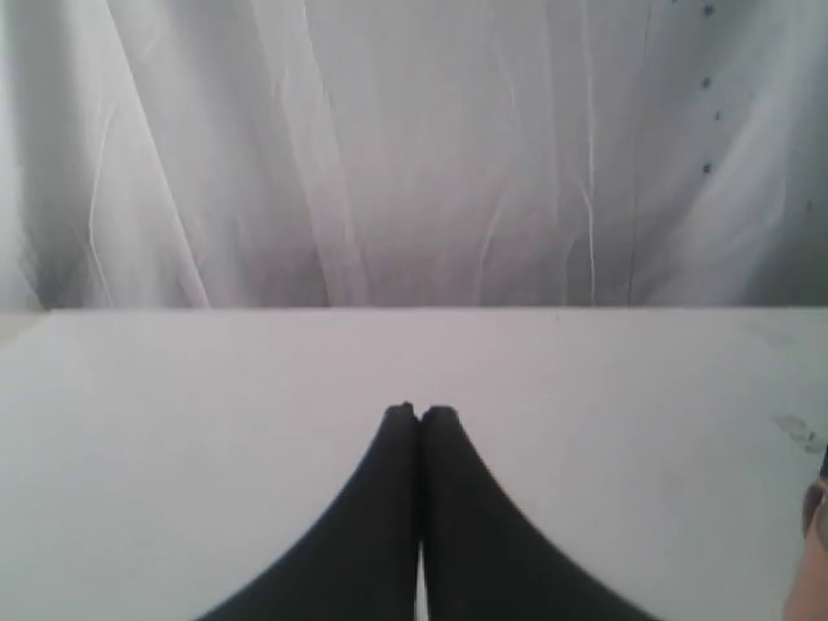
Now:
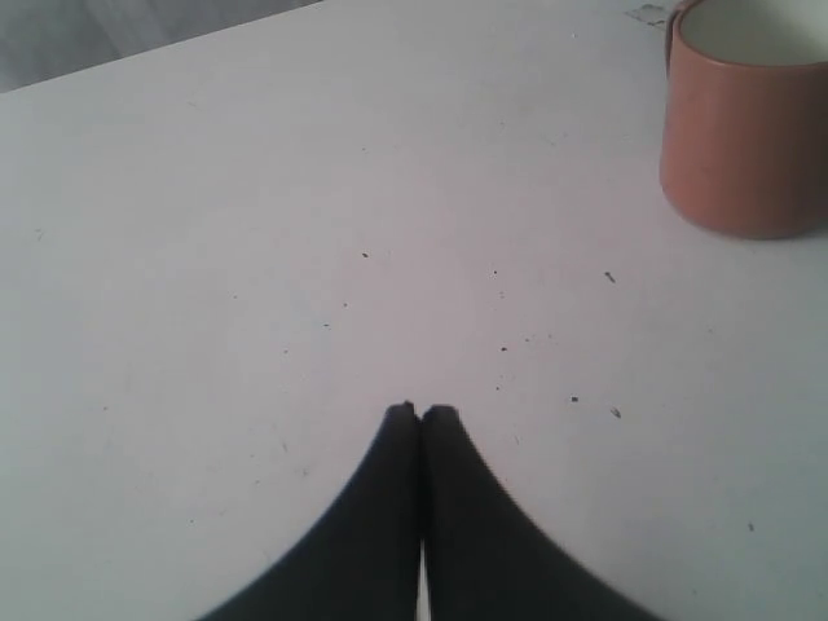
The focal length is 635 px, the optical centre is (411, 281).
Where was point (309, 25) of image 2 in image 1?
[492, 331]
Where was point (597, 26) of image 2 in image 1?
[749, 425]
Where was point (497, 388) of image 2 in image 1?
out of view
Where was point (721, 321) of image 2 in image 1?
out of view
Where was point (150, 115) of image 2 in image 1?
[353, 381]
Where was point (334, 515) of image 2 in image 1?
on the gripper
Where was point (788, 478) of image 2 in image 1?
out of view
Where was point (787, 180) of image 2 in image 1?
out of view
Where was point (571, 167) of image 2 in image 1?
[714, 581]
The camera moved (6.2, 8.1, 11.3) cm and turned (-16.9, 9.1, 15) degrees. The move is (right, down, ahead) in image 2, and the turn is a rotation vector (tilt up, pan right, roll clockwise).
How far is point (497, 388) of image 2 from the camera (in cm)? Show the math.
Same point in image 1: out of view, so can't triangulate
Depth by eye ≈ 27.0 cm
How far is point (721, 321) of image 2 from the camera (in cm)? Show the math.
Same point in image 1: out of view, so can't triangulate
Depth by eye ≈ 27.0 cm
